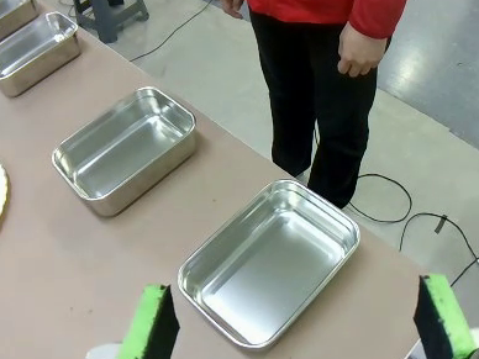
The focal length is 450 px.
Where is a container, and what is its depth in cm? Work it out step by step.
Pixel: (256, 275)
Edge pixels: (212, 322), (323, 200)
Apparent size = sqrt((323 - 212)^2 + (322 - 200)^2) = 165 px
Actual size ≈ 18.6 cm
Distance from the camera = focal length * actual size / apparent size = 450 * 18.6 / 165 = 50.7 cm
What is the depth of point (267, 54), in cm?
114.1
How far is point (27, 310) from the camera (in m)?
0.48
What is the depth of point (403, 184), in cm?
163.3
